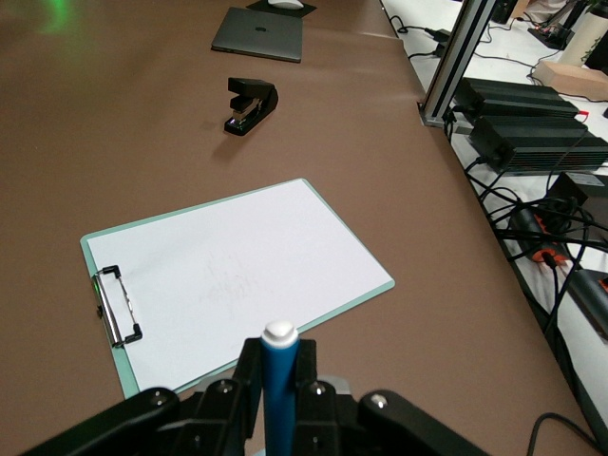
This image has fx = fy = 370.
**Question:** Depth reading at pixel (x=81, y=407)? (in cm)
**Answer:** 30.5 centimetres

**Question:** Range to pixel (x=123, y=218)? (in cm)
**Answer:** 45.6 centimetres

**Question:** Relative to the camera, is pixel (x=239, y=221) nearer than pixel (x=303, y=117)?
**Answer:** yes

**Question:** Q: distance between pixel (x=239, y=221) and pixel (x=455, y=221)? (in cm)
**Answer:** 32.4 centimetres

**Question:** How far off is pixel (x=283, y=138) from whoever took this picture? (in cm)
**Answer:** 64.0 centimetres

